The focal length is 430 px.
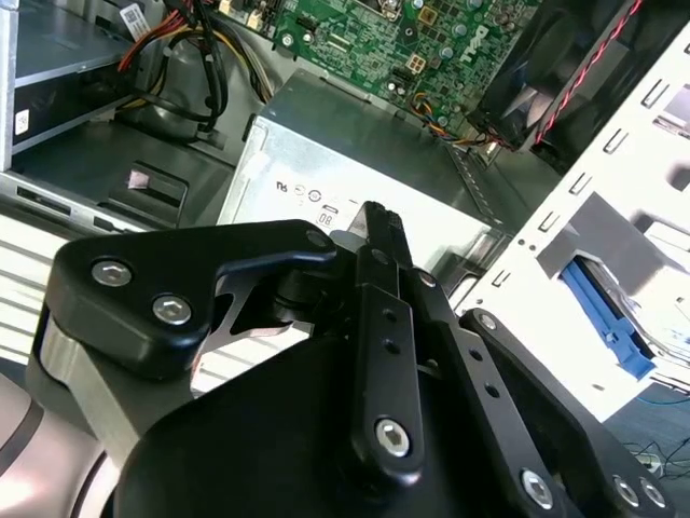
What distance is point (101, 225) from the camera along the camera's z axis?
0.727 ft

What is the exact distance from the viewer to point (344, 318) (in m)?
0.099

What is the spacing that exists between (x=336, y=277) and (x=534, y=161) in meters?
0.178

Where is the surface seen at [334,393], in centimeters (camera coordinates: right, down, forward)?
(-0.2, 2.4, 7.6)

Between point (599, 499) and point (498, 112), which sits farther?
point (498, 112)

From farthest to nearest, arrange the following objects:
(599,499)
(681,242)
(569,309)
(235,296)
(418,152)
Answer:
(569,309) > (681,242) > (418,152) > (235,296) > (599,499)

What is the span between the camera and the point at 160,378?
7.1 cm

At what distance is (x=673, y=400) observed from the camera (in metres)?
1.715

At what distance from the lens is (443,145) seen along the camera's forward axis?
0.341 metres

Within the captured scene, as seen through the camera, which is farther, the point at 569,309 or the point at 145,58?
the point at 569,309

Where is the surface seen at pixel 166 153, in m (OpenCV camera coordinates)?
(-0.142, -0.082, 0.341)

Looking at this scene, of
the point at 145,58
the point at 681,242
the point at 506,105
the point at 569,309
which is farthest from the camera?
the point at 569,309

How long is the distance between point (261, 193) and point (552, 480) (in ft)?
0.599

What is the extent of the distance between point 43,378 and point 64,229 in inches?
6.78

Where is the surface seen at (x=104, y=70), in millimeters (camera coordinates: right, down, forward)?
(-156, -120, 274)

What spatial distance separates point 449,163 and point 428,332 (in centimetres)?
22.1

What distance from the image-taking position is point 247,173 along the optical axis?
0.699ft

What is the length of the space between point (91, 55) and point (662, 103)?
1.011 feet

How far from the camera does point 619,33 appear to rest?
6.91 inches

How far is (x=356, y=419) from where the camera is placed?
0.063 meters

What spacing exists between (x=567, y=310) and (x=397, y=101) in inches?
11.45

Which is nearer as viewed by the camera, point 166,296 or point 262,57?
point 166,296

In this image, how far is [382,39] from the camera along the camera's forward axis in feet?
0.995
